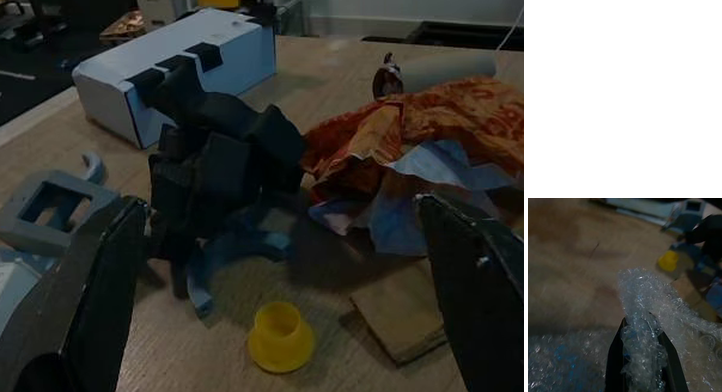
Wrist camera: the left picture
teleop here, will the yellow cap located at (283, 335) fit between the pads at 5 centimeters open? Return JSON.
Answer: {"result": true}
How far apart, point to point, are the crumpled orange wrapper located at (435, 132) and the yellow cap located at (283, 335)? Use centimeters. Return JSON.
Answer: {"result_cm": 12.7}
In this picture, how far from the camera is the crumpled orange wrapper located at (435, 132)? Use centimeters. Return JSON.
Answer: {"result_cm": 25.1}
